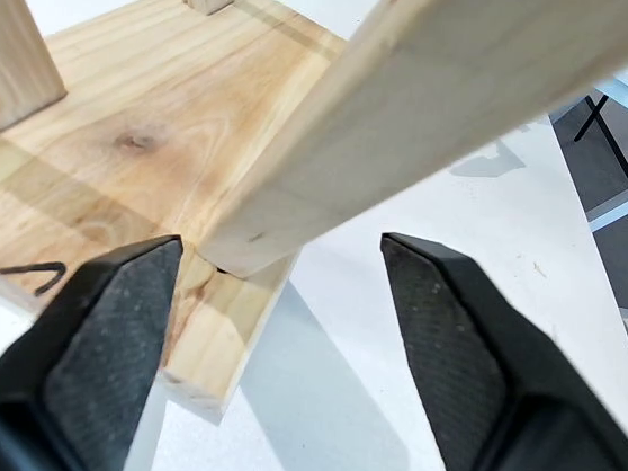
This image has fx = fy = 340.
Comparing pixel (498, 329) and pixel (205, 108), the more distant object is pixel (205, 108).
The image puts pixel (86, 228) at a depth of 121 millimetres.
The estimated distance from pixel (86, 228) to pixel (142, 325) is 61 millimetres.
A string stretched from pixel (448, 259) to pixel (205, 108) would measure 149 millimetres.
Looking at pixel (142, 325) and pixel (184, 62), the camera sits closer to pixel (142, 325).
